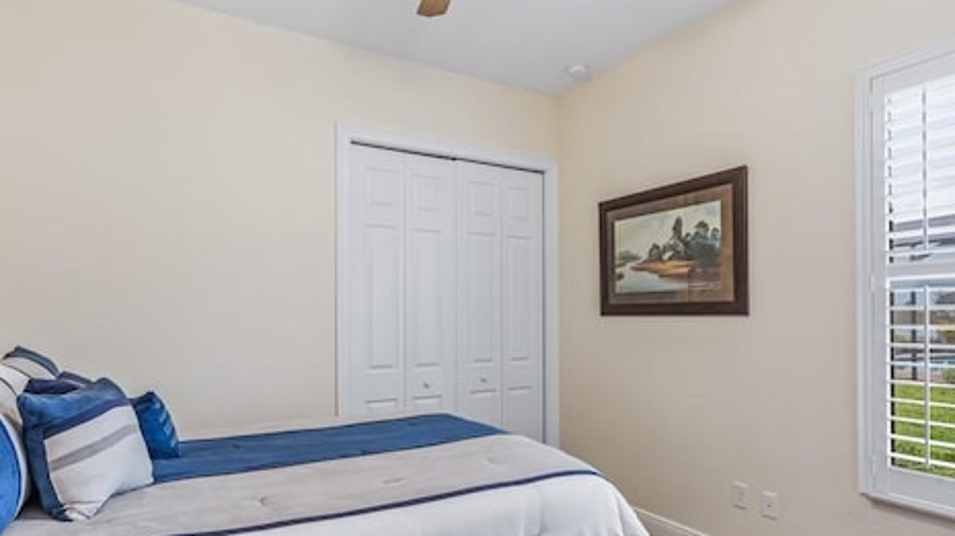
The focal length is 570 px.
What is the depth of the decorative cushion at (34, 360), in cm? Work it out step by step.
Endpoints: (8, 350), (57, 377)
Actual size ≈ 20.3 cm
Size in the image = sqrt((57 - 8)^2 + (377 - 350)^2) = 56 px
Distance from the camera = focal length * actual size / size in the image = 570 * 20.3 / 56 = 206.6 cm
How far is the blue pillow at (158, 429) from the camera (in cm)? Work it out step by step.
Endpoints: (145, 391), (168, 458)
Actual size ≈ 23.0 cm
Size in the image = sqrt((168 - 145)^2 + (458 - 391)^2) = 71 px
Distance from the camera = focal length * actual size / size in the image = 570 * 23.0 / 71 = 184.6 cm
